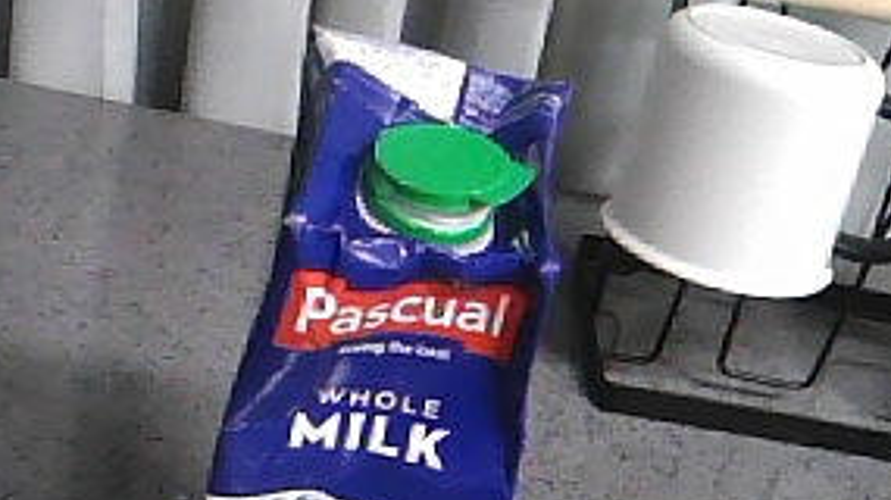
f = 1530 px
Q: Determine the physical width of the green cap.
A: 1.2 in
Q: Where along the depth axis is the green cap, counting from the camera?
A: 12.9 in
